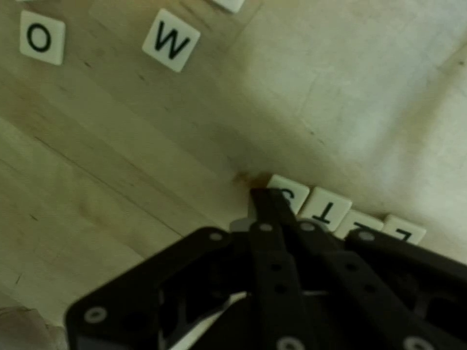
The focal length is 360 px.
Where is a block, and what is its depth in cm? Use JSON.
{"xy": [171, 39], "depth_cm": 14.6}
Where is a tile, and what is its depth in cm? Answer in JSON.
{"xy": [327, 207], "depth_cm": 17.0}
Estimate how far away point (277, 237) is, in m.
0.120
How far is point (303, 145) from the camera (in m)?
0.161
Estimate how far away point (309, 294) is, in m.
0.097
